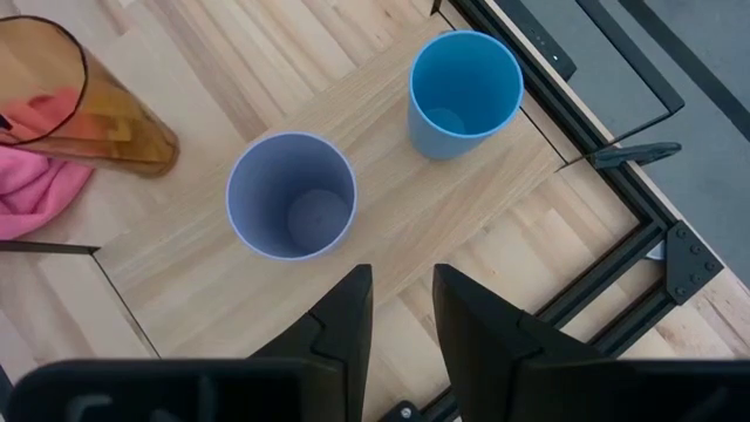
> Q: how far are the fingertips from the light blue cup located at <464, 77>? Round it. Spell it out.
Twenty-five centimetres
> With depth held fixed, what translation aligns the gripper with the amber cup located at <74, 117>? Round it. Spell it out.
Left by twenty-one centimetres, up by three centimetres
> Given the gripper's current pointing direction, how far ahead of the fingertips is the amber cup located at <74, 117>? Round it. Spell it out.
Fifteen centimetres
